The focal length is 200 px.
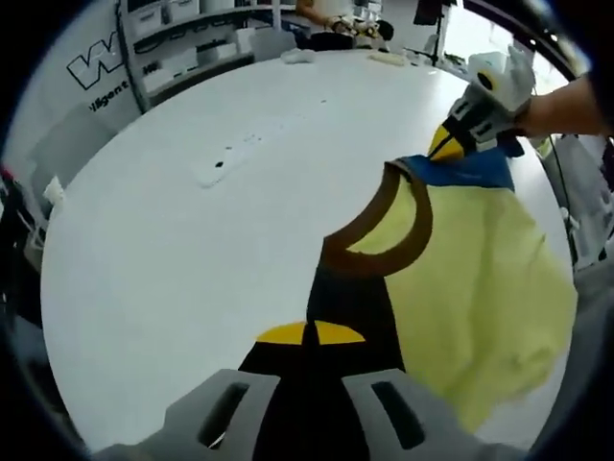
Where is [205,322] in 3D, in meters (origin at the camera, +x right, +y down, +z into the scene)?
(-0.077, 0.067, 0.124)

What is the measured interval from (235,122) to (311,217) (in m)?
0.232

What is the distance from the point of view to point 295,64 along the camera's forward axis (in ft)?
1.849

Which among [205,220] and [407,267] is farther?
[205,220]

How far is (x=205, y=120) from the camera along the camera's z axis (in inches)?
11.81

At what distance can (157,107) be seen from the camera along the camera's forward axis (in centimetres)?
44.4

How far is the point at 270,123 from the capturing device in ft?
0.889

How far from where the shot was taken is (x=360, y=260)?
0.147 m

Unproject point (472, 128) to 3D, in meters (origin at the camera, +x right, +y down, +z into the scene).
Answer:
(0.201, -0.127, 0.169)

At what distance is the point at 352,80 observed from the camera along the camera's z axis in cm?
42.6

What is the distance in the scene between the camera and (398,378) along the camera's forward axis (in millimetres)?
52

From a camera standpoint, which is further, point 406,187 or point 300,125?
point 300,125

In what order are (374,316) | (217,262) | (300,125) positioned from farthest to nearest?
(300,125)
(217,262)
(374,316)

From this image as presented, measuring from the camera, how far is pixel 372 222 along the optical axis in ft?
0.547

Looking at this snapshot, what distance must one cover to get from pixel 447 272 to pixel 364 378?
125 mm

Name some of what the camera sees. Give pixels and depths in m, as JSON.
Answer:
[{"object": "desk", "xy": [193, 250], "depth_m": 0.157}, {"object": "garment", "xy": [460, 288], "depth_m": 0.128}]

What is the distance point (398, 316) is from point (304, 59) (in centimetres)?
85.5

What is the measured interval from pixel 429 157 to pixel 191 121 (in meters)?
0.416
